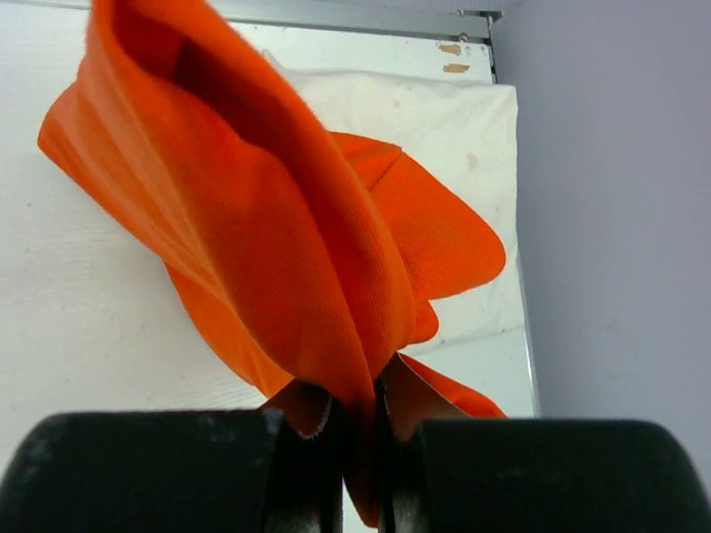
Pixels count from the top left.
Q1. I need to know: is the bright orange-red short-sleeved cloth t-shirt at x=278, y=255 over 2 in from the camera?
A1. yep

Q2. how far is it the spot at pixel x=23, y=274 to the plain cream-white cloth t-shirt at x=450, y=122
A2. Best guess: 13.4 in.

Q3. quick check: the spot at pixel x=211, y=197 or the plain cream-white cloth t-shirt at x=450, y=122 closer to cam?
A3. The spot at pixel x=211, y=197 is the nearer one.

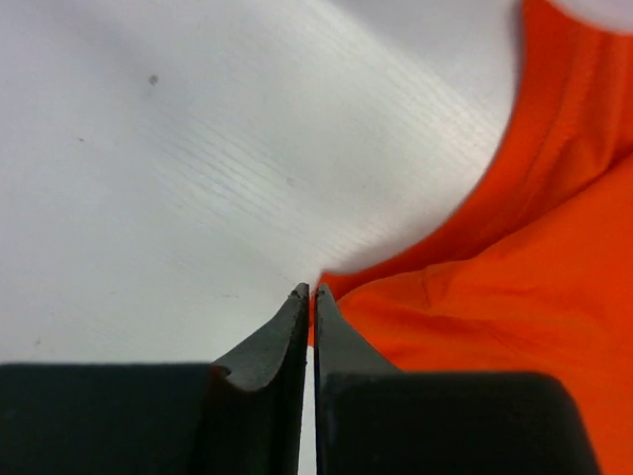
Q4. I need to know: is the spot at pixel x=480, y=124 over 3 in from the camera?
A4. yep

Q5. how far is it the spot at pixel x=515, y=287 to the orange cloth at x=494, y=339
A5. Best guess: 1.3 in.

